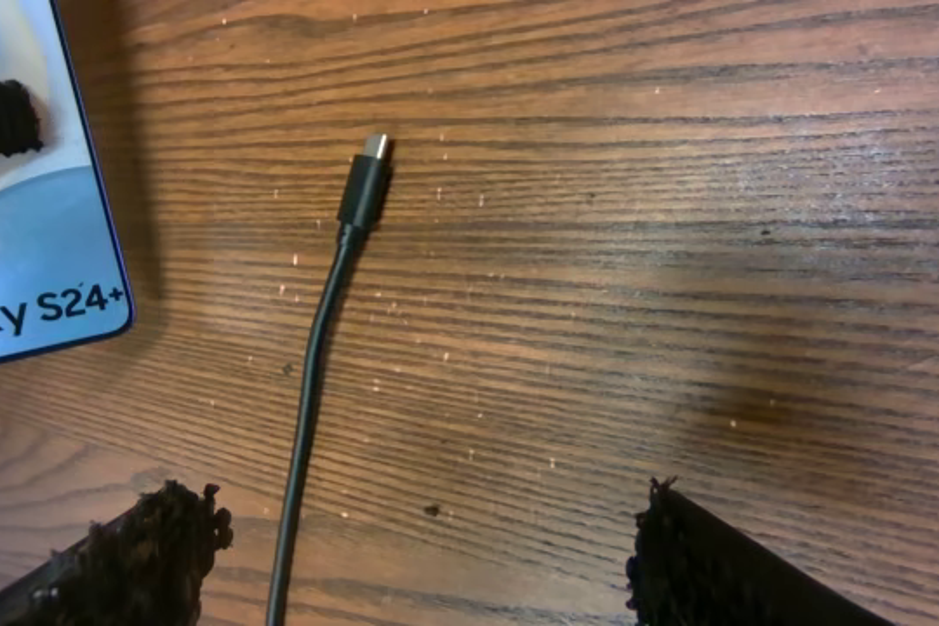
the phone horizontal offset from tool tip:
0.130 m to the left
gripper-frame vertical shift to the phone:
0.007 m up
